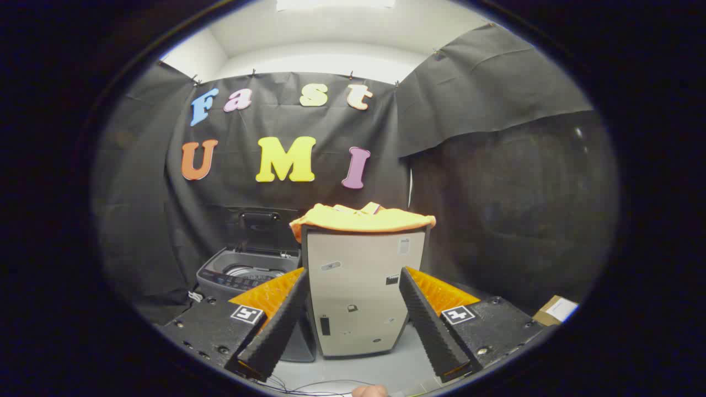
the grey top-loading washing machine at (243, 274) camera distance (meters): 0.611
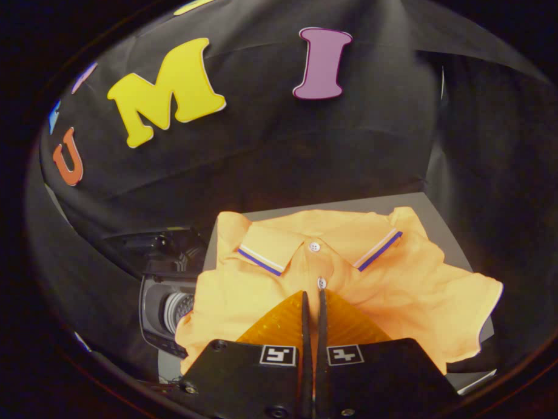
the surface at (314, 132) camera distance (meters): 0.545
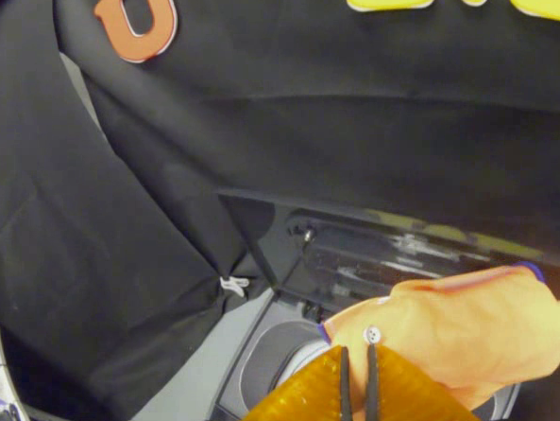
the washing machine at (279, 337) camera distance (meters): 0.412
